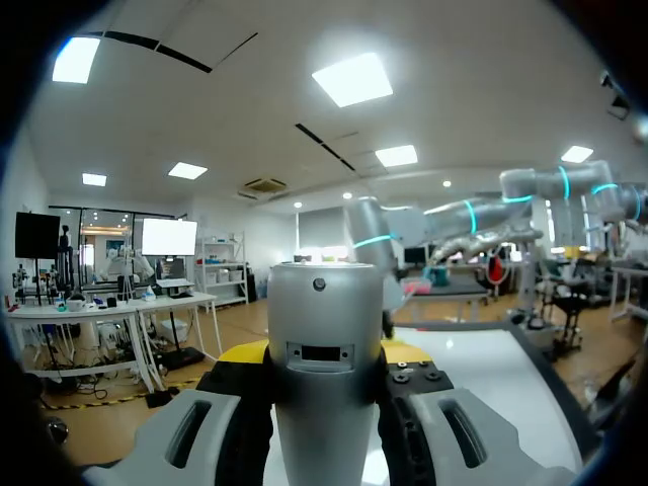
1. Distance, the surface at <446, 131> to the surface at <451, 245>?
1.80m
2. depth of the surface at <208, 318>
3.31m
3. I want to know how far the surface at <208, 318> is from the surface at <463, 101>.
4.97m
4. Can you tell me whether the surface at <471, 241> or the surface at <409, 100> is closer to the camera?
The surface at <471, 241>
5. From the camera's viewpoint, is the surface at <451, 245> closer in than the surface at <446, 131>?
Yes
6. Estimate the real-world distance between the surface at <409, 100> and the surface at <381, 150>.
1.18m
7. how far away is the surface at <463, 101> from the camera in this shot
1.59m
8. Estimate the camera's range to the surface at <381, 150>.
2.95m
